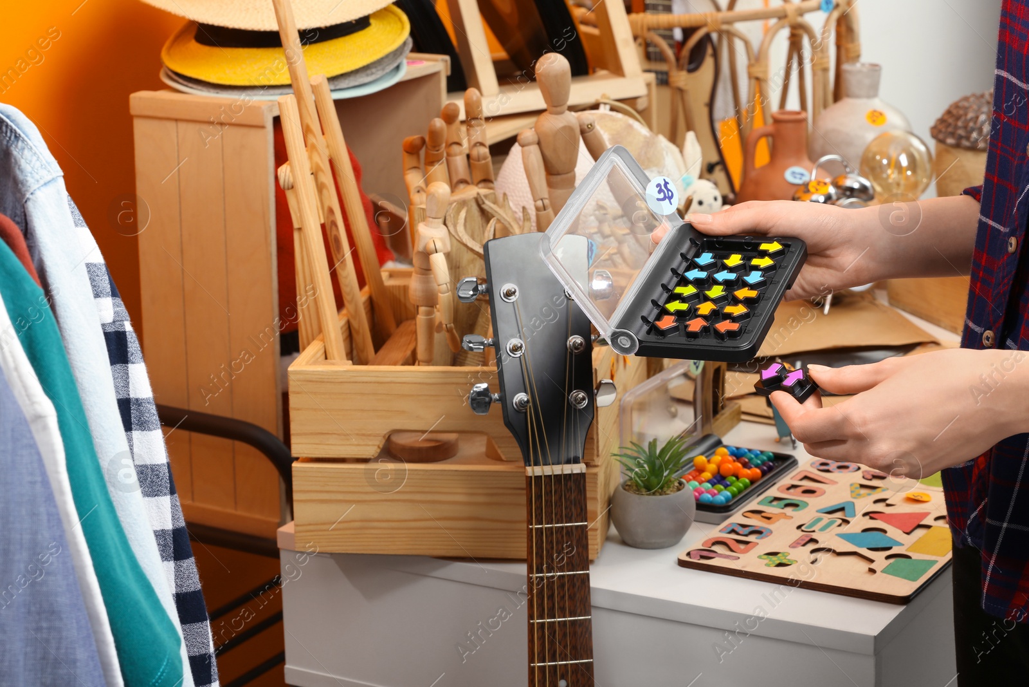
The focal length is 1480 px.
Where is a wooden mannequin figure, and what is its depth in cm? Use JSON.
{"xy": [433, 276], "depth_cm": 157.1}
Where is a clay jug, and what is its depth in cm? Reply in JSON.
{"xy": [780, 159], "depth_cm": 225.3}
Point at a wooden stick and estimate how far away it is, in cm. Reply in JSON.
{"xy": [312, 228], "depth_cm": 159.8}
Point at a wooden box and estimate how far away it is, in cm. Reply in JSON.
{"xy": [236, 269], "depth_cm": 187.6}
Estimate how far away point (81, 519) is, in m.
1.140
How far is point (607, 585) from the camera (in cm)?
157.1
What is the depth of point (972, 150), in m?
2.265
